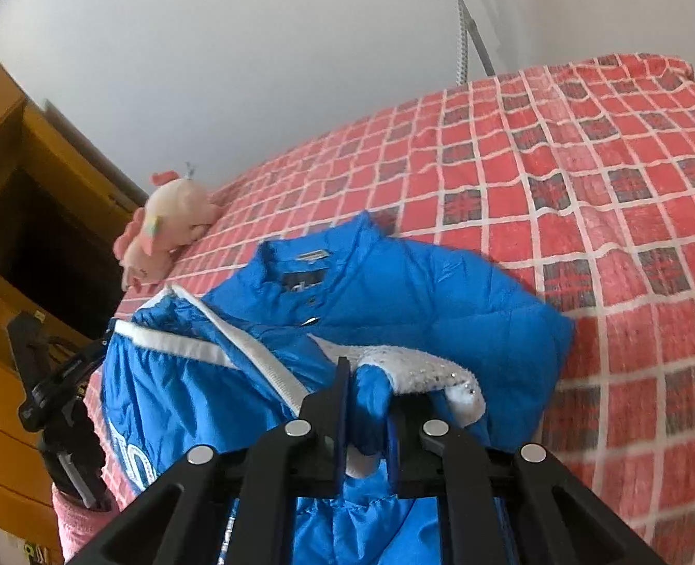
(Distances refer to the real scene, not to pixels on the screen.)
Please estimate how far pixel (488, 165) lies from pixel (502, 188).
4.6 cm
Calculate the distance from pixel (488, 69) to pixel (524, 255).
61.5 cm
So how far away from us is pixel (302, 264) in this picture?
37.1 cm
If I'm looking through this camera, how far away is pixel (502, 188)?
28.2 cm
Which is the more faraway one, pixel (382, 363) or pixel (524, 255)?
pixel (524, 255)
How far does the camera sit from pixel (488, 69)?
57.2 cm
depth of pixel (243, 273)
40.8 cm
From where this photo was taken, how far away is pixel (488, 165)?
31.1 cm
